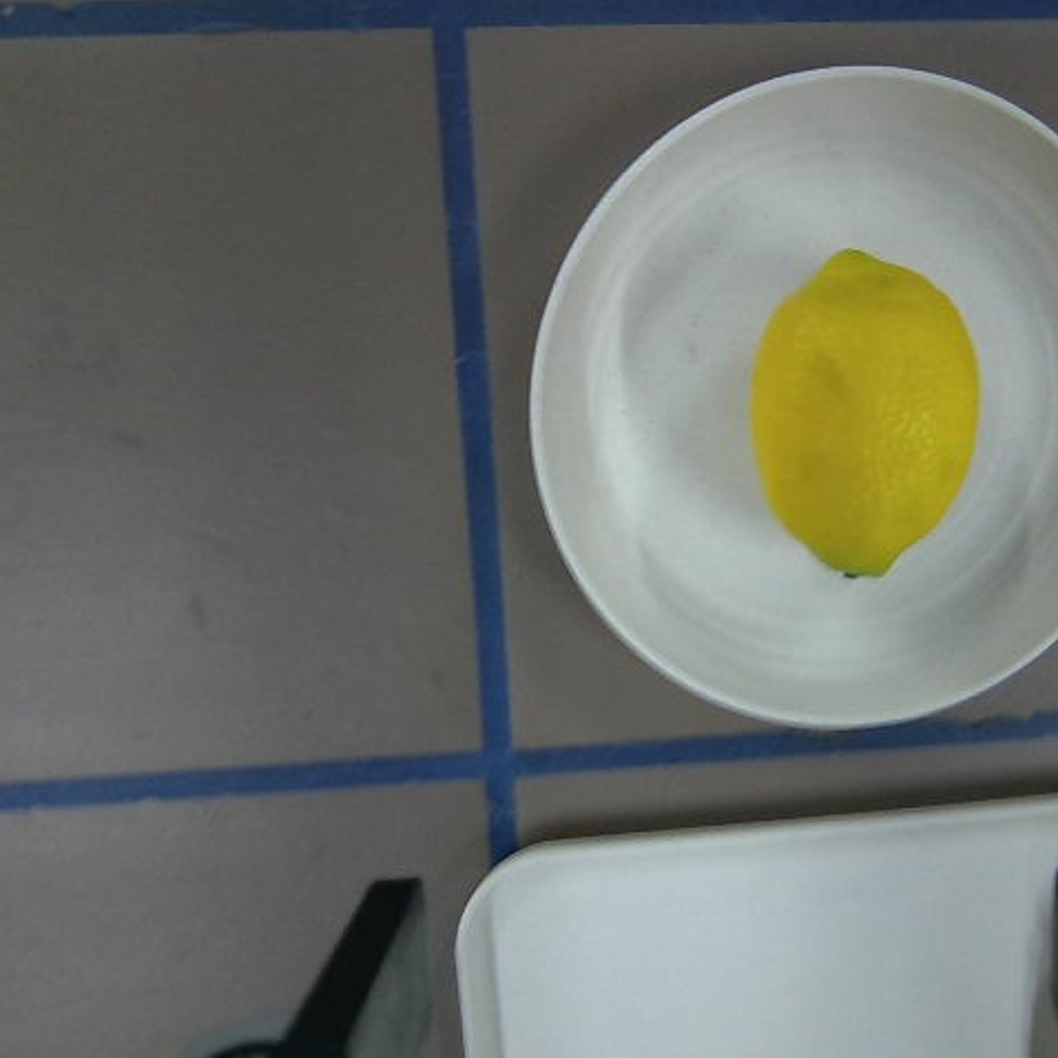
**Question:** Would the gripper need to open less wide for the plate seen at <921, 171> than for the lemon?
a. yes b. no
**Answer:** b. no

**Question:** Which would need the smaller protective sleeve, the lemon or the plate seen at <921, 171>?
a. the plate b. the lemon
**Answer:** b. the lemon

